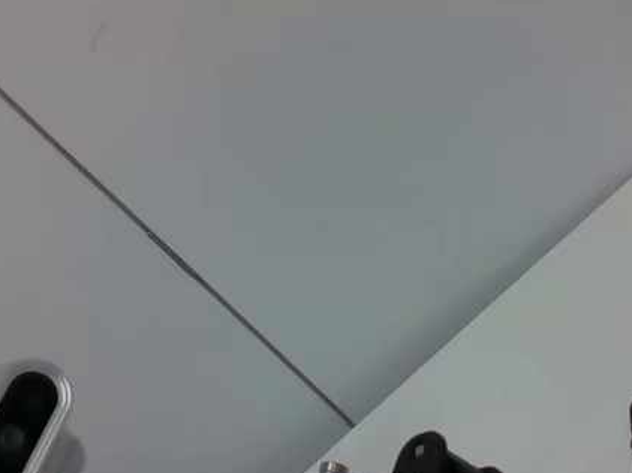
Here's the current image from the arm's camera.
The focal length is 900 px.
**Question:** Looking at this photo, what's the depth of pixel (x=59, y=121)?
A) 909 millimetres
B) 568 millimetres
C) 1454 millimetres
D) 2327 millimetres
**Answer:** B

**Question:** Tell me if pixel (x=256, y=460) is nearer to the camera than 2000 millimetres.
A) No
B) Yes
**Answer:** B

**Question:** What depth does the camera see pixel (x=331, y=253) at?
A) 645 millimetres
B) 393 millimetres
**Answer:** A

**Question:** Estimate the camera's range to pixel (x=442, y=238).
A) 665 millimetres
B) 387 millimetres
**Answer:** A

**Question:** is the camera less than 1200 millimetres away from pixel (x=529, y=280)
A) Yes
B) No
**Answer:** A

